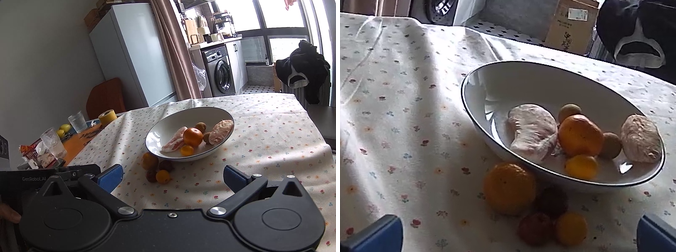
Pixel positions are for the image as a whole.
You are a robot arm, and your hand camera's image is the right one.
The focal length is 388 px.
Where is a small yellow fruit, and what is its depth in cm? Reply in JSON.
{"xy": [571, 230], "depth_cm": 27.5}
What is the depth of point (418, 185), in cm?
29.0
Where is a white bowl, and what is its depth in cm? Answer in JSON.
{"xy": [489, 86], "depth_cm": 39.9}
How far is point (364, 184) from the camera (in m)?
0.257
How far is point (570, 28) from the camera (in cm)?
255.5
